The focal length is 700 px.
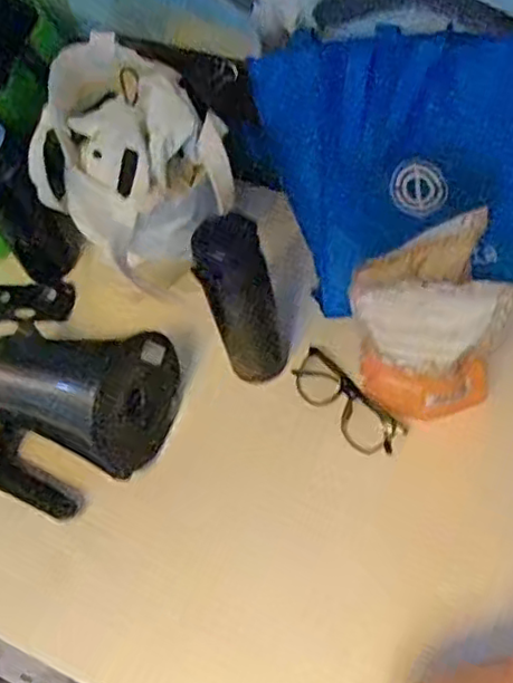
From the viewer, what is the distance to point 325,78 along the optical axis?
0.724m

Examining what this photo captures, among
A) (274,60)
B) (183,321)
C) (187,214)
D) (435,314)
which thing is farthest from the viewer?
(183,321)

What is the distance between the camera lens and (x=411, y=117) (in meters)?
0.728

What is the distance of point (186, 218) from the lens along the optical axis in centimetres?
66.4

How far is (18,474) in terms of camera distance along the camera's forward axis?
739mm

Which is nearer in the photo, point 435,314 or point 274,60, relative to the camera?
point 435,314

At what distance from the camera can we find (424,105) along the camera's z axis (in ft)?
2.364

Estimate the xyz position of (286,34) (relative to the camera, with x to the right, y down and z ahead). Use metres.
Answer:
(0.032, -0.335, 0.748)

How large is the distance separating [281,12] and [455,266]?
13.45 inches

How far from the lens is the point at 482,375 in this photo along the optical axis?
68.2 centimetres

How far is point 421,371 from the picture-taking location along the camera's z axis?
63.8cm

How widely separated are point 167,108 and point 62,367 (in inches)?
10.83

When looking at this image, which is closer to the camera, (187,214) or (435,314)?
(435,314)

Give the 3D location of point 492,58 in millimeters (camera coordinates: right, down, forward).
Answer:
(231, -277, 663)

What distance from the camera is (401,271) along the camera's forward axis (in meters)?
0.600

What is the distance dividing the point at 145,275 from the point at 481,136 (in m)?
0.393

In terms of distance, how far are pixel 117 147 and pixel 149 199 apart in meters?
0.052

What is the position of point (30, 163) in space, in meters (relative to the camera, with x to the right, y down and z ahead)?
(-0.230, -0.182, 0.726)

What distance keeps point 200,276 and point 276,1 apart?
31.6 cm

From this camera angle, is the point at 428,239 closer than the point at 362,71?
Yes

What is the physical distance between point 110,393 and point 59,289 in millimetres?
218

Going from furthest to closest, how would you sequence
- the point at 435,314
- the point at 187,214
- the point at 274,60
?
the point at 274,60
the point at 187,214
the point at 435,314

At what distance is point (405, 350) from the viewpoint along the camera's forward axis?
24.72 inches
